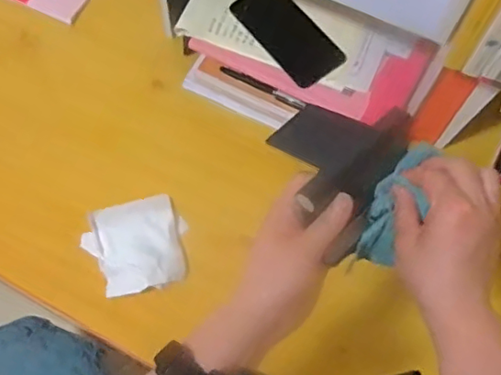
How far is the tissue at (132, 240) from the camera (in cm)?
75.9
